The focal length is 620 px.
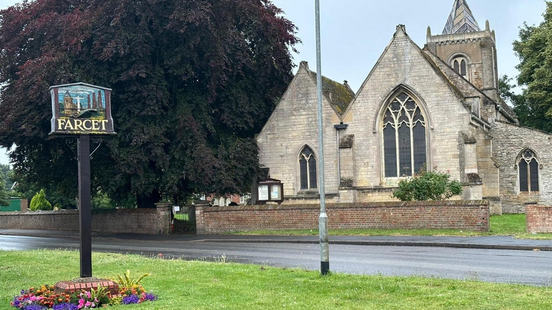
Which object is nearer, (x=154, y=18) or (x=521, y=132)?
(x=154, y=18)

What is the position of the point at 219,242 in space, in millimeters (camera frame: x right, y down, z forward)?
(-2256, 3484, 24797)

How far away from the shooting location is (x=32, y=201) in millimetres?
55906

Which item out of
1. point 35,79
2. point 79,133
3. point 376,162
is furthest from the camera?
point 376,162

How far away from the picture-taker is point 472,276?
11984 mm

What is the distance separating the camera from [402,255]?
1708 cm

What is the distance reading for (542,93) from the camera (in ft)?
142

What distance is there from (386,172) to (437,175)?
6.04m

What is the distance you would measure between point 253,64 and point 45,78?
11.1 meters

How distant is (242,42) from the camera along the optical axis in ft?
109

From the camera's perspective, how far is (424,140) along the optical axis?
1288 inches

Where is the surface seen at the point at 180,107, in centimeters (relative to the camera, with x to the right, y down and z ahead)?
(-481, -242, 3147)

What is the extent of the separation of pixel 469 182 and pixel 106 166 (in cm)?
1799

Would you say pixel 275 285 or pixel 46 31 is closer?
pixel 275 285

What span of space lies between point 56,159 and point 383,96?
56.7 ft

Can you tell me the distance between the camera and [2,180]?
6744 centimetres

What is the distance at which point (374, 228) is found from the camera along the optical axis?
26.2 m

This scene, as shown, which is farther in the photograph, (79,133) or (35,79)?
(35,79)

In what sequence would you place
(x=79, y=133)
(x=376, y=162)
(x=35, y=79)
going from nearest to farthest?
1. (x=79, y=133)
2. (x=35, y=79)
3. (x=376, y=162)

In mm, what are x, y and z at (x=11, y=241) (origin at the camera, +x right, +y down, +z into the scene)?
(-12185, 4014, 28750)

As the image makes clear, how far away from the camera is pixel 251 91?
118 feet

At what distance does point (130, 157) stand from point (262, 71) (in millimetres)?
10074

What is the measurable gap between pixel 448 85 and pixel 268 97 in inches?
427
